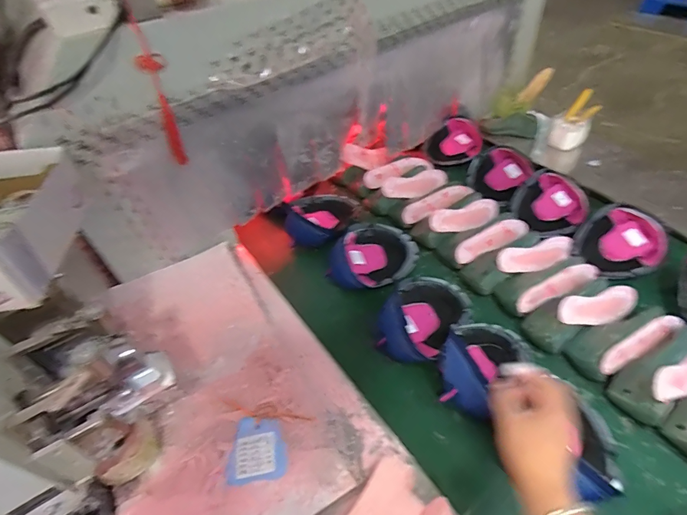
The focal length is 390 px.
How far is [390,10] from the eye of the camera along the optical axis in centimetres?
82.8

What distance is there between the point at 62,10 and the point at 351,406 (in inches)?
26.27

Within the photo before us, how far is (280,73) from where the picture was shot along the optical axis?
0.747 m

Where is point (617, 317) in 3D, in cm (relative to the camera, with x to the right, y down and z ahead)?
(51.0, 11.3, 70.0)

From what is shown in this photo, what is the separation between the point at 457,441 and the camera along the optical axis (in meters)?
0.600

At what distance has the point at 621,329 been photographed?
25.35 inches

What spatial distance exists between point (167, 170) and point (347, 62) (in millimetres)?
427

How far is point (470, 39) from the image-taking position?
3.246ft

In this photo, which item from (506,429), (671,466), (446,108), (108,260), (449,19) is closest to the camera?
(506,429)

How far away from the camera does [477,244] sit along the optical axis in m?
0.835

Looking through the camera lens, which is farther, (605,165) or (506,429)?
(605,165)

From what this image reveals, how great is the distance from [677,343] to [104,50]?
977 millimetres

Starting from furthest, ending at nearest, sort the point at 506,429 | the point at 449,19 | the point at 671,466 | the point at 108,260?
the point at 449,19
the point at 108,260
the point at 671,466
the point at 506,429

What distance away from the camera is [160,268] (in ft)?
2.710

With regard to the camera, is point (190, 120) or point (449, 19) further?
point (449, 19)

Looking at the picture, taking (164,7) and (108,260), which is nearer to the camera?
(164,7)

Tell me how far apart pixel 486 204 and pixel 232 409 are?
0.690 meters

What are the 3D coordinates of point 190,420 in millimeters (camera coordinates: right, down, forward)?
(-232, 250, 623)

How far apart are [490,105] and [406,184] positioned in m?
0.475

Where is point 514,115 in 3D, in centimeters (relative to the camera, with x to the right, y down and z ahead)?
(52.7, -43.6, 117.7)

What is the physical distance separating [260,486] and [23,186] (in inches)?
20.53

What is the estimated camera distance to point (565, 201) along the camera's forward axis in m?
0.913

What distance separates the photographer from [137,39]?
57.5cm
